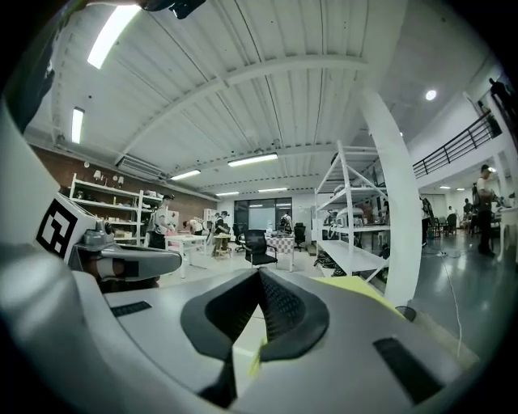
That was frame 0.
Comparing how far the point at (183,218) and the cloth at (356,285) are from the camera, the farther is the point at (183,218).
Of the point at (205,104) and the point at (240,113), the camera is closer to the point at (205,104).
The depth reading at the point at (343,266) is 1.11 m.
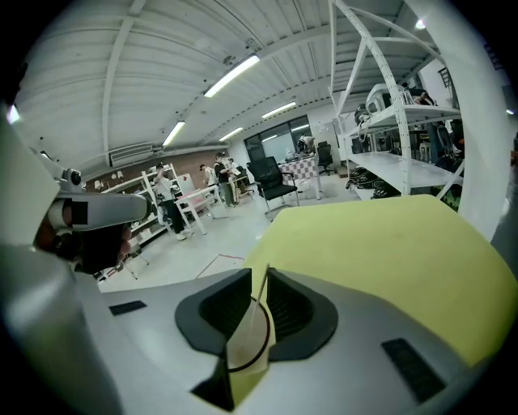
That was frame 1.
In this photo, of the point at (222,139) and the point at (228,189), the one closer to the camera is the point at (228,189).
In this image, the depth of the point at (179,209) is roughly 2.23 m.
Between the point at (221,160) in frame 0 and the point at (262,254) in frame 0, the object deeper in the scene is the point at (221,160) in frame 0.
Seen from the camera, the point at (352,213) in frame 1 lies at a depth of 0.32 m.
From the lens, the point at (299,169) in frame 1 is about 2.01 m away.
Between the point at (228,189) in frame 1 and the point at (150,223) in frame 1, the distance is 2.55 m.
